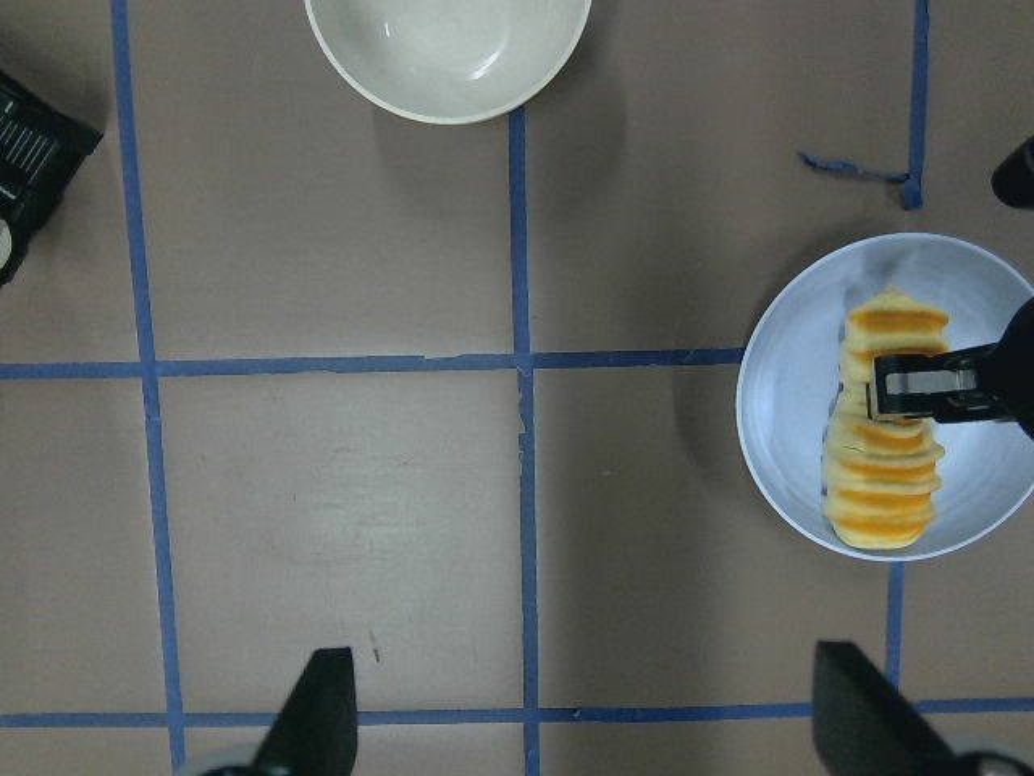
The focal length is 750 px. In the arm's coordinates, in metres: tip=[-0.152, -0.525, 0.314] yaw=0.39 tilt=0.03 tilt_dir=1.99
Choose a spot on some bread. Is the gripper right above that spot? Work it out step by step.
Bread: at (881, 477)
Going straight down, the gripper lands at: (545, 441)
Gap right in the picture: about 0.193 m
Gap up in the picture: about -0.018 m
Picture right, in the arm's axes = (cos(yaw), sin(yaw)) = (cos(0.39), sin(0.39)) = (0.925, 0.380)
Picture up, in the arm's axes = (-sin(yaw), cos(yaw)) = (-0.380, 0.925)
Move = gap right * picture right + gap up * picture up = 0.193 * (0.925, 0.380) + (-0.018) * (-0.380, 0.925) = (0.185, 0.057) m
Goal = tip + move = (-0.152, -0.525) + (0.185, 0.057) = (0.033, -0.468) m
Length of the move = sqrt(0.185^2 + 0.057^2) = 0.194 m
Lined up (within 0.02 m)? 0.194 >= 0.02, so no
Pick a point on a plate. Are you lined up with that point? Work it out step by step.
Plate: at (787, 383)
Going straight down, the gripper lands at: (545, 441)
Gap right in the picture: about 0.153 m
Gap up in the picture: about 0.035 m
Picture right, in the arm's axes = (cos(yaw), sin(yaw)) = (cos(0.39), sin(0.39)) = (0.925, 0.380)
Picture up, in the arm's axes = (-sin(yaw), cos(yaw)) = (-0.380, 0.925)
Move = gap right * picture right + gap up * picture up = 0.153 * (0.925, 0.380) + 0.035 * (-0.380, 0.925) = (0.128, 0.091) m
Goal = tip + move = (-0.152, -0.525) + (0.128, 0.091) = (-0.024, -0.434) m
Length of the move = sqrt(0.128^2 + 0.091^2) = 0.157 m
Lined up (within 0.02 m)? 0.157 >= 0.02, so no
